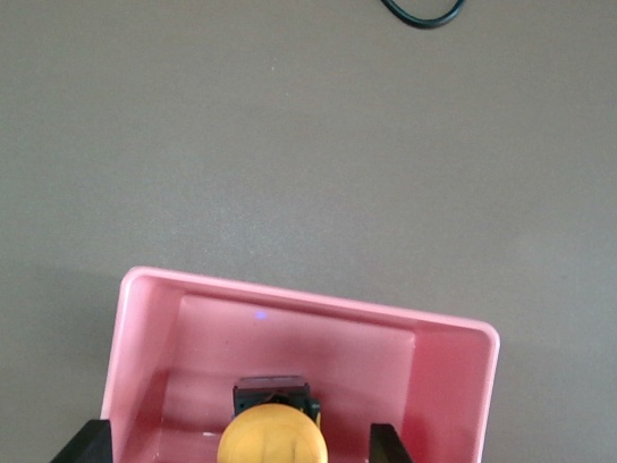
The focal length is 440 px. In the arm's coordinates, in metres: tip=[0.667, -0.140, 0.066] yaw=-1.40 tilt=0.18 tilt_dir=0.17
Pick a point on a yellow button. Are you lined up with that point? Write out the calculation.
Yellow button: pixel (272, 448)
Going straight down, the gripper lands at: (245, 433)
Gap right in the picture ≈ 0.011 m
Gap up in the picture ≈ -0.001 m
Picture right, in the arm's axes = (cos(yaw), sin(yaw)) = (cos(-1.40), sin(-1.40)) = (0.170, -0.985)
Picture up, in the arm's axes = (-sin(yaw), cos(yaw)) = (0.985, 0.170)
Move = gap right × picture right + gap up × picture up = 0.011 × (0.170, -0.985) + (-0.001) × (0.985, 0.170) = (0.001, -0.011) m
Goal = tip + move = (0.667, -0.140) + (0.001, -0.011) = (0.668, -0.151) m
Length of the move = √(0.001² + (-0.011)²) = 0.011 m
Lined up (within 0.02 m)? 0.011 < 0.02, so yes
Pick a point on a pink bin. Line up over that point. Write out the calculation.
Pink bin: pixel (411, 369)
Going straight down, the gripper lands at: (245, 433)
Gap right in the picture ≈ 0.085 m
Gap up in the picture ≈ 0.013 m
Picture right, in the arm's axes = (cos(yaw), sin(yaw)) = (cos(-1.40), sin(-1.40)) = (0.170, -0.985)
Picture up, in the arm's axes = (-sin(yaw), cos(yaw)) = (0.985, 0.170)
Move = gap right × picture right + gap up × picture up = 0.085 × (0.170, -0.985) + 0.013 × (0.985, 0.170) = (0.027, -0.082) m
Goal = tip + move = (0.667, -0.140) + (0.027, -0.082) = (0.694, -0.222) m
Length of the move = √(0.027² + (-0.082)²) = 0.086 m
Lined up already (within 0.02 m)? 0.086 ≥ 0.02, so no
